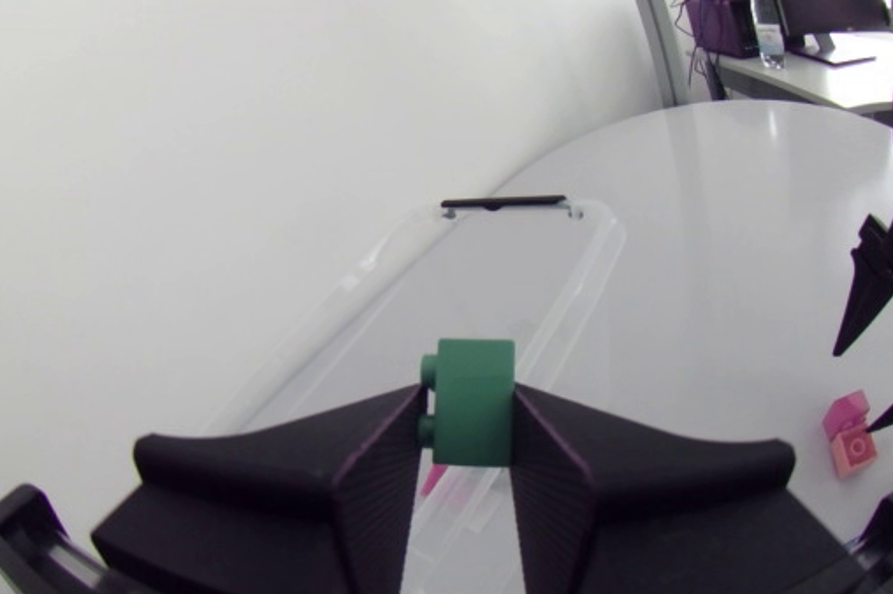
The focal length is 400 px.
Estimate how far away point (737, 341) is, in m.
0.299
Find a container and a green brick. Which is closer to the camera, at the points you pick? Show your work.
Container: at (524, 264), depth ≈ 51.9 cm
Green brick: at (475, 403), depth ≈ 9.9 cm
Comparison: 9.9 < 51.9
Closer to the camera: green brick
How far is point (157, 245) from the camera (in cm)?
38.3
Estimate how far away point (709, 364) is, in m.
0.297
